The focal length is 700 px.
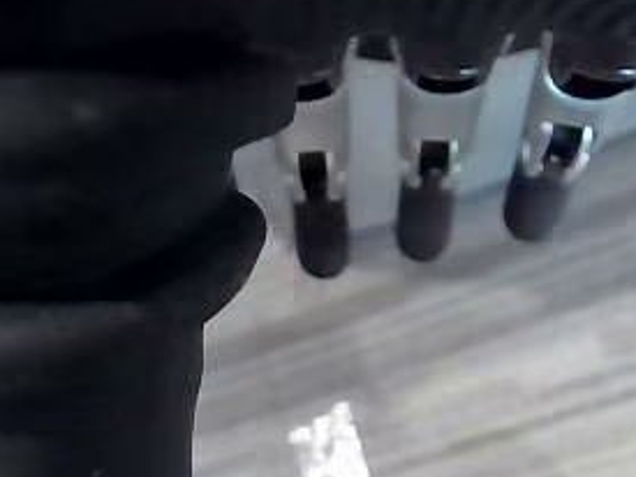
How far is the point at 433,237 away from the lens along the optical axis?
0.653ft

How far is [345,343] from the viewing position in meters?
0.630

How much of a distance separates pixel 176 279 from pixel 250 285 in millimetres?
617

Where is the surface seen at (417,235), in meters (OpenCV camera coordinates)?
(0.028, -0.001, 0.197)

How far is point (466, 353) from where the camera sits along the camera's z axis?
59.4 cm

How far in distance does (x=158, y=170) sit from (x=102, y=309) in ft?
0.041

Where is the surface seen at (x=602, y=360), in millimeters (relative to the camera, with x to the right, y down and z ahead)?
(240, 100, 560)

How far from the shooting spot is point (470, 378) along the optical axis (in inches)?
23.11

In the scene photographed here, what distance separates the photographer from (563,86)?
13.5cm

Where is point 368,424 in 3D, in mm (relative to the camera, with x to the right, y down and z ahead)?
(45, 164, 601)

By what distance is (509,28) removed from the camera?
0.089m

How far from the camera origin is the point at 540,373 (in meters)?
0.571

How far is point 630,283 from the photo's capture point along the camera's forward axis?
57.2cm

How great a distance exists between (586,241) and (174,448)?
57.8cm

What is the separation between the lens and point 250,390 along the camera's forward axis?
0.641 meters

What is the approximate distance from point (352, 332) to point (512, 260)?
157 mm
